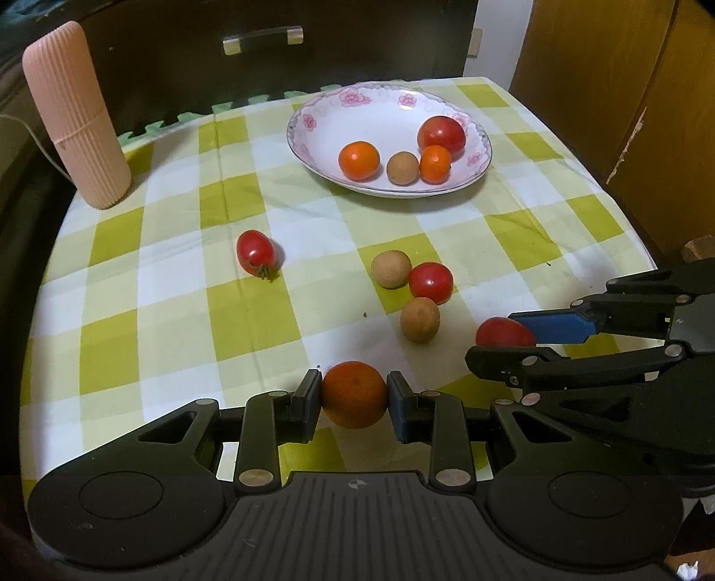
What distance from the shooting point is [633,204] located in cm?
53.7

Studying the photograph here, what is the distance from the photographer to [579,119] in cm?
61.0

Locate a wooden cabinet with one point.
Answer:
(626, 90)

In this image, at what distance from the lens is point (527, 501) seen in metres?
0.049

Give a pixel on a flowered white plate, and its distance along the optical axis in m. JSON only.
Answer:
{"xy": [313, 134], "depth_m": 0.286}

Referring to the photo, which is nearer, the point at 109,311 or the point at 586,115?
the point at 109,311

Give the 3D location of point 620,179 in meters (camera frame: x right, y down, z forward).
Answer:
(0.608, -0.283, 0.553)

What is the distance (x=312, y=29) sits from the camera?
0.960ft

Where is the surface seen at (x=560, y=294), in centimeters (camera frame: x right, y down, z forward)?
(16.1, -0.6, 23.0)

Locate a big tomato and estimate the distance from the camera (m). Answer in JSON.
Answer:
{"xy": [441, 135], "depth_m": 0.256}

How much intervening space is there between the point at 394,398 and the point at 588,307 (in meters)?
0.109

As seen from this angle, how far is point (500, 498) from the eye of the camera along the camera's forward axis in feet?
0.168

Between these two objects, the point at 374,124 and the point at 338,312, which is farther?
the point at 374,124

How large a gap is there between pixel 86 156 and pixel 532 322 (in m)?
0.360

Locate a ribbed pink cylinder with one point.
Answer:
[74, 116]

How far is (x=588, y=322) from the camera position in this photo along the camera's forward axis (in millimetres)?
136

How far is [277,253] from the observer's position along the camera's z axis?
237mm

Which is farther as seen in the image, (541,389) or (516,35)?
(516,35)

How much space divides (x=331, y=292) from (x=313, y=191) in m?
0.100

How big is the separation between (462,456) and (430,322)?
5.11 inches

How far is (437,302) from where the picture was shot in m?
0.214
